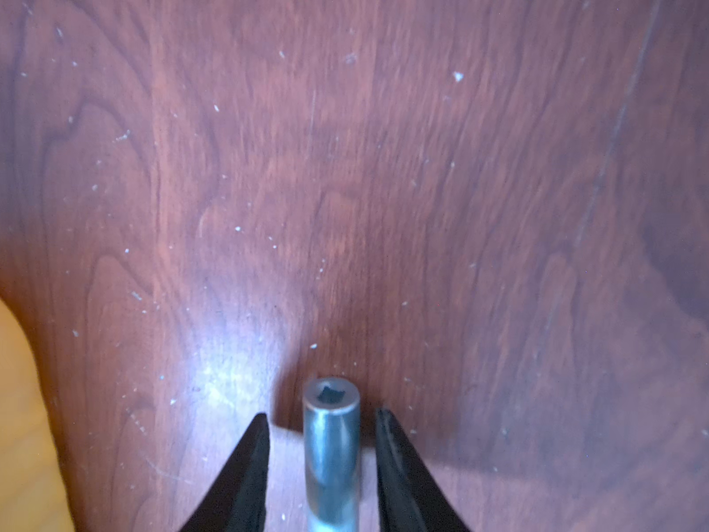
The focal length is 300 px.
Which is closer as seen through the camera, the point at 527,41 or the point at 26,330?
the point at 527,41

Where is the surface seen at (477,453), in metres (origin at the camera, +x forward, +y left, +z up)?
(0.096, -0.038, -0.054)

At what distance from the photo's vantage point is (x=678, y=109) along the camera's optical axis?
77 mm

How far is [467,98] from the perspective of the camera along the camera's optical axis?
0.258 ft

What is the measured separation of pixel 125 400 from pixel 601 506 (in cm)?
15.8

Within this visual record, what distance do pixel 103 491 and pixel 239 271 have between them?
0.10 metres

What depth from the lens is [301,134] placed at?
0.08 metres

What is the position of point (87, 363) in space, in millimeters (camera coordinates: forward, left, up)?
(99, 95, -32)

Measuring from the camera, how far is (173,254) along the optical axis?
9.0 cm

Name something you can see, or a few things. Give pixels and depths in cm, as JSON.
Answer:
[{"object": "desk", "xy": [467, 185], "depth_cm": 8.2}, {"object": "socket", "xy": [332, 442], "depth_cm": 8.3}]

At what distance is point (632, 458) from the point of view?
0.310 ft

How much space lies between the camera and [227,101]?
3.19 inches

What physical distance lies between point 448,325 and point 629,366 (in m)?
0.05

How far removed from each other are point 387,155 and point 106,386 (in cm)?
12.0

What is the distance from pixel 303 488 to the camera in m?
0.10

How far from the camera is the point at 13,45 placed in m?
0.08
